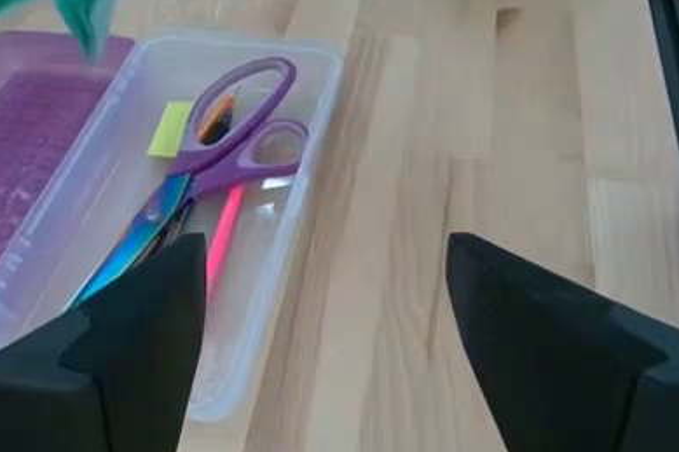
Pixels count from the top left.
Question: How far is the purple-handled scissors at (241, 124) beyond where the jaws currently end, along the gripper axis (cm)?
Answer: about 21.2 cm

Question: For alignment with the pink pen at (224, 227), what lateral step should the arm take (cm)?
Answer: 4.0 cm left

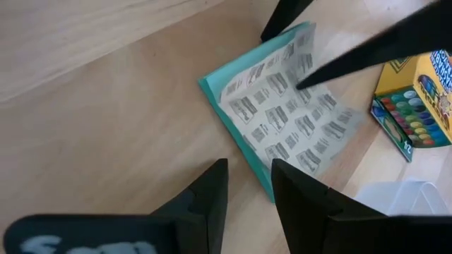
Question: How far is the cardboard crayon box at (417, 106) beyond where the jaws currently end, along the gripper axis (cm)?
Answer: about 7.1 cm

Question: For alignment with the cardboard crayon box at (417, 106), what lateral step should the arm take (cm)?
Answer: 13.3 cm right

